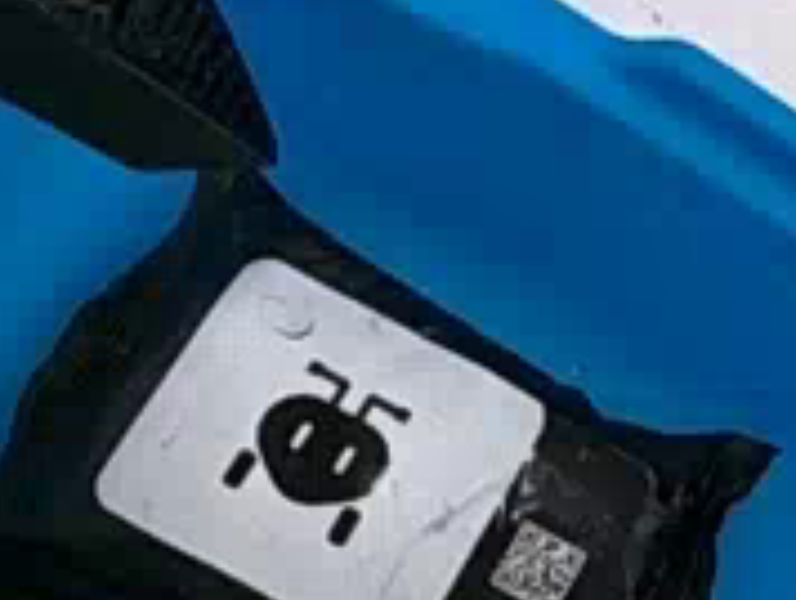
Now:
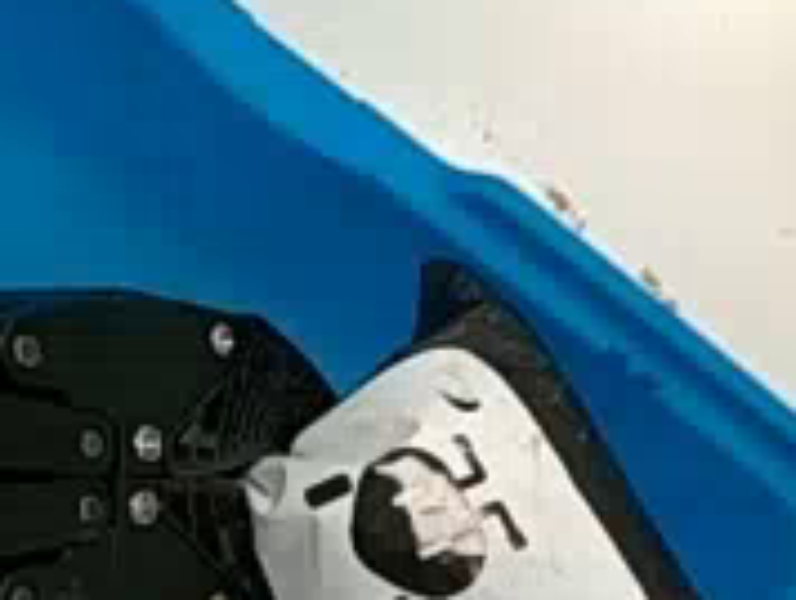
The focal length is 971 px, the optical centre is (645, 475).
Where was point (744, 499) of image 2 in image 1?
out of view
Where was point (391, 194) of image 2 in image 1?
[550, 78]
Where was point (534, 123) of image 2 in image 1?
out of view
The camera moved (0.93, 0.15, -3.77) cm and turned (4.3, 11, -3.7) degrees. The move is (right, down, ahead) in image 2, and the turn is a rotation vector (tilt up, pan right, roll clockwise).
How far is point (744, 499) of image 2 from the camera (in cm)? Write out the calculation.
In image 1: out of view, so can't triangulate
Estimated depth: about 22.3 cm
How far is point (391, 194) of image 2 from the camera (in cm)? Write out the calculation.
In image 1: (550, 78)
Lens distortion: small
Corrected for the turn = (550, 78) rotated by (-4.3, -11, 3.7) degrees = (386, 137)
Shift in y = 137 - 194 = -57 px
Pixels from centre = 137 - 475 = -338 px
Depth = (focal length * move down - pixels from centre * move ahead) / shift = (971 * 0.15 - (-338) * (-3.77)) / (-57) = (145.65 - 1274.26) / (-57) = -1128.61 / (-57) = 19.8 cm
